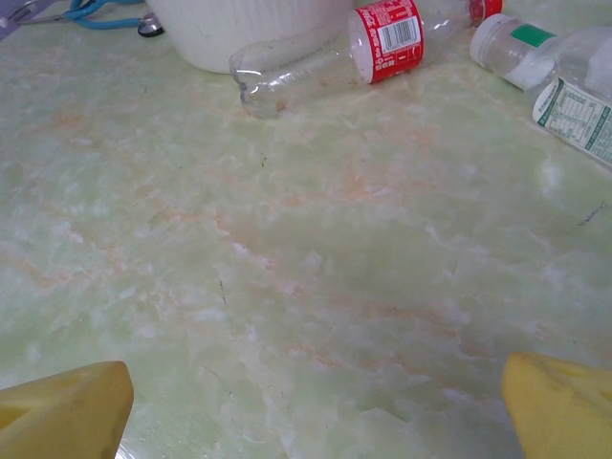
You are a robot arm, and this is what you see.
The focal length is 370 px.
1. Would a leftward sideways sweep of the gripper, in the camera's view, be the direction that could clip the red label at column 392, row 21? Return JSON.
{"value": "no"}
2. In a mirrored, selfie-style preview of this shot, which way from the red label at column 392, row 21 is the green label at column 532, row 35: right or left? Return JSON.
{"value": "left"}
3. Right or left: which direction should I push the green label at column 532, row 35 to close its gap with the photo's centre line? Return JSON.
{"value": "left"}
